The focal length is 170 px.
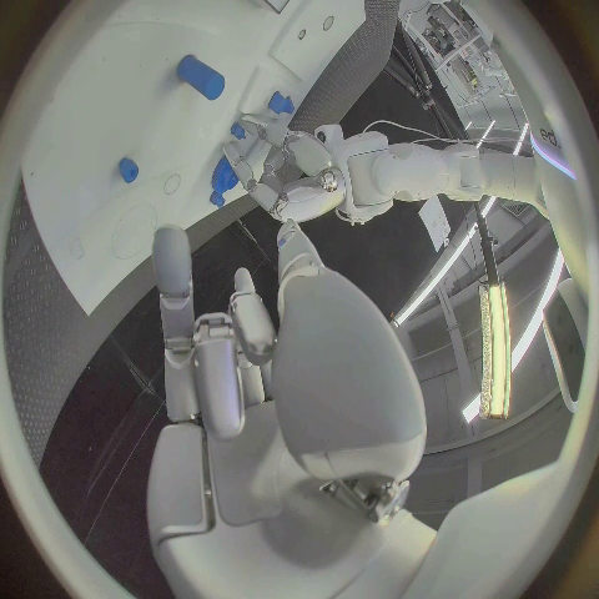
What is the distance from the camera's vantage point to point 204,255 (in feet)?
2.616

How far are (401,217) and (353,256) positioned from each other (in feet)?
1.275

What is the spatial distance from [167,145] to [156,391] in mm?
768

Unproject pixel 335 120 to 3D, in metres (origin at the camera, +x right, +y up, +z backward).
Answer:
(0.149, 0.517, -0.468)

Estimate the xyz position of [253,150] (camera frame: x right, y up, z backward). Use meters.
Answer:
(-0.072, 0.214, -0.254)

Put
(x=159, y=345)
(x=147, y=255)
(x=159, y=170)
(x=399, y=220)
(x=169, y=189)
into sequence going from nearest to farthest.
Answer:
(x=159, y=170), (x=169, y=189), (x=147, y=255), (x=159, y=345), (x=399, y=220)

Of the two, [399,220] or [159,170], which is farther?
[399,220]

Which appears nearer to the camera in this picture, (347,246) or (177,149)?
(177,149)

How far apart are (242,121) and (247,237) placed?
828 millimetres

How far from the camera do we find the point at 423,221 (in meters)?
0.891

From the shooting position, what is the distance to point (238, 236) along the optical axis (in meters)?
0.962

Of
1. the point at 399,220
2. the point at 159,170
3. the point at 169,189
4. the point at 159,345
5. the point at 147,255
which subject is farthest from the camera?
the point at 399,220

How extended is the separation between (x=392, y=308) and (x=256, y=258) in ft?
3.157

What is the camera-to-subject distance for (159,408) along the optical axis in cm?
51.5

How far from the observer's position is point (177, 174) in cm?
14.8

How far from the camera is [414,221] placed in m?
0.902

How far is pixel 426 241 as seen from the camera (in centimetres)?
92.5

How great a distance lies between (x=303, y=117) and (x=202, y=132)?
0.281 m

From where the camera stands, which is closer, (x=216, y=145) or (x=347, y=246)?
(x=216, y=145)

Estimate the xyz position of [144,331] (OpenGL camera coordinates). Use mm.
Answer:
(-657, -115, -560)

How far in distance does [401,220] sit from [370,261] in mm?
309

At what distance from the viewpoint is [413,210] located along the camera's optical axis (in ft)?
2.901

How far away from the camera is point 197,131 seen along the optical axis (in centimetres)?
13.0
